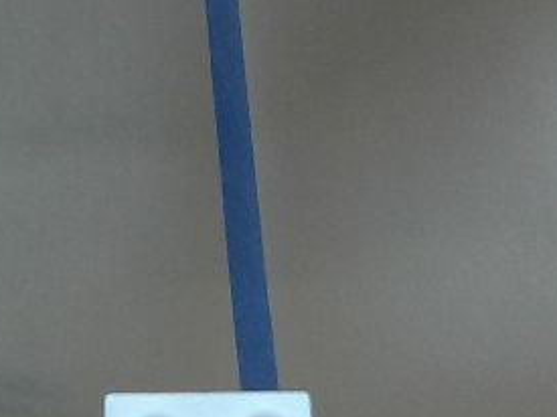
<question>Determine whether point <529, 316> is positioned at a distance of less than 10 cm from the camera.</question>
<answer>no</answer>
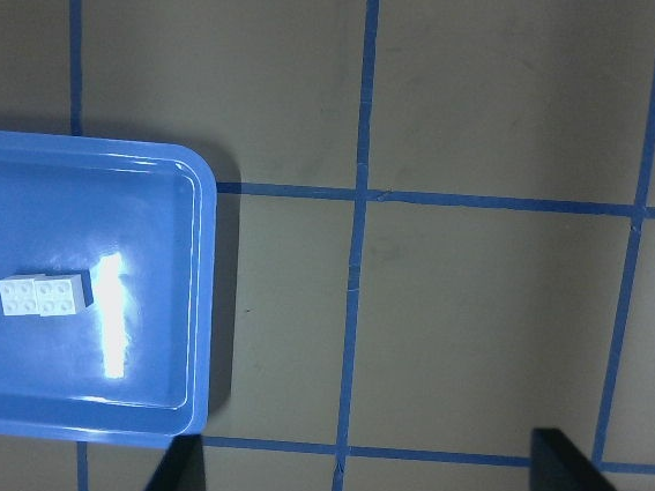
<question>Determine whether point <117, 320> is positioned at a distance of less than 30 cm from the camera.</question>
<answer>no</answer>
